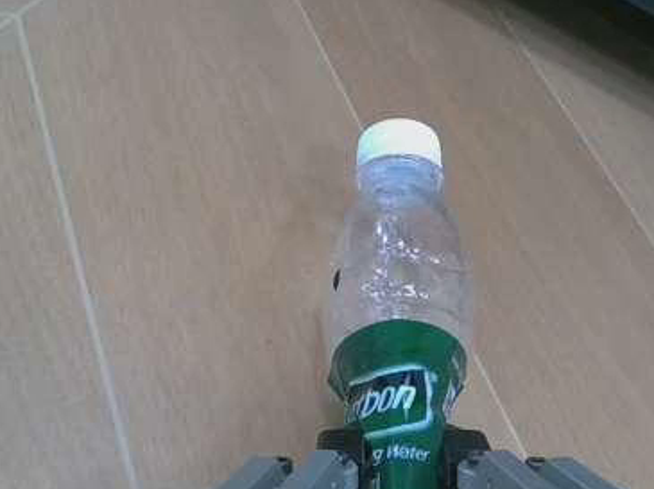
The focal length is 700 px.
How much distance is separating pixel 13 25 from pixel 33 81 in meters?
0.033

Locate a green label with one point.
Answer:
(400, 369)

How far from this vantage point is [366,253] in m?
0.228

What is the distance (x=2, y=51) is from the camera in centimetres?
30.7

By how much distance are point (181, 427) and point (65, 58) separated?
0.174 meters

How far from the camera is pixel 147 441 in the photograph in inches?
9.26

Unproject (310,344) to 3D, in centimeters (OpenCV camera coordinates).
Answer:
(-0.6, 3.9, 27.4)

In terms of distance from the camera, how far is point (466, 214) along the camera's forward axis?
34.0 centimetres

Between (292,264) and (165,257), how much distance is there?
0.051m

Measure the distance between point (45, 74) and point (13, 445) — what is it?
0.161 m

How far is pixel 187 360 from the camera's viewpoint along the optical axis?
25.5 cm

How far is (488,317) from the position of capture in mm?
308

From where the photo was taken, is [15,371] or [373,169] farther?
[373,169]

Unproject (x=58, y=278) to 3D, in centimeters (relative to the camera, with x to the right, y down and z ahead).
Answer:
(-9.6, 1.2, 25.7)

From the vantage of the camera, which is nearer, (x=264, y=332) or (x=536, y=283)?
(x=264, y=332)

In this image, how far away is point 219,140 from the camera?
0.317 m

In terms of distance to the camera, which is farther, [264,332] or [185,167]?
[185,167]

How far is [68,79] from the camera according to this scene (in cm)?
30.9
